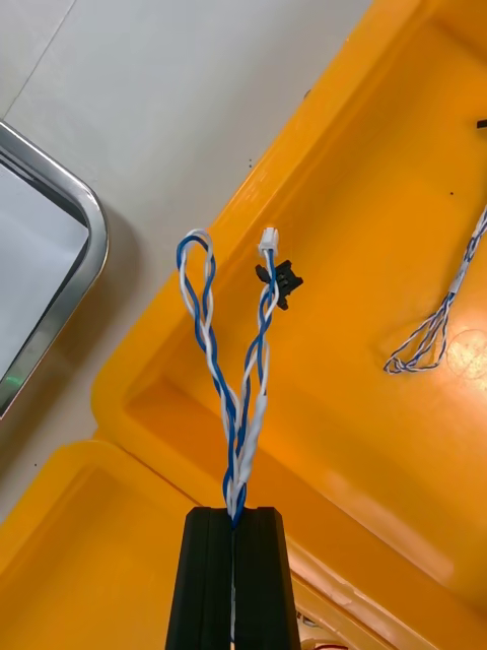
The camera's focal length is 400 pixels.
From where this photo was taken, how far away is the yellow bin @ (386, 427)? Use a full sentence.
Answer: Relative to the camera, the yellow bin @ (386, 427) sits at a depth of 25.8 centimeters.
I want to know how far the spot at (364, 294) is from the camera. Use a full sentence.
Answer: Seen from the camera, the spot at (364, 294) lies at a depth of 24.7 centimeters.
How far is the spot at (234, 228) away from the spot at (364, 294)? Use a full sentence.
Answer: The distance separating the spot at (234, 228) and the spot at (364, 294) is roughly 10.5 centimeters.
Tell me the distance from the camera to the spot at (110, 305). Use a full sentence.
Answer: The image puts the spot at (110, 305) at a depth of 26.1 centimeters.
